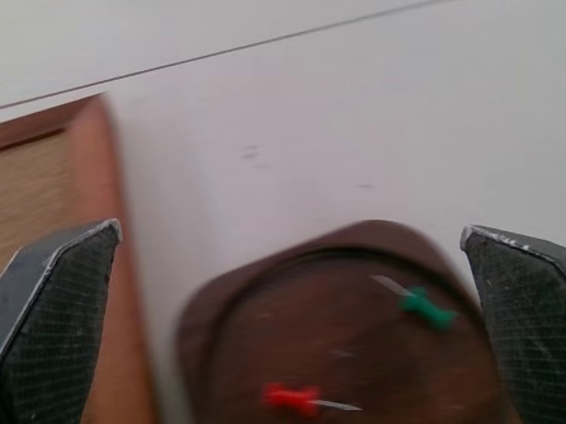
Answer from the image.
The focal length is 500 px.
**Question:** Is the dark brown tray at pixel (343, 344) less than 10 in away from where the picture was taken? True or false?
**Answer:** true

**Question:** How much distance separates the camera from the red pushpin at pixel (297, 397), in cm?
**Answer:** 13.9 cm

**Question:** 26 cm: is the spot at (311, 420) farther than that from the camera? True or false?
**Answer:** false

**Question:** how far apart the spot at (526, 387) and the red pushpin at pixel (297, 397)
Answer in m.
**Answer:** 0.069 m

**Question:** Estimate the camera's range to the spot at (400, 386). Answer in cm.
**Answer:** 14.1 cm

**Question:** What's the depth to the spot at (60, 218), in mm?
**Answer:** 186 mm

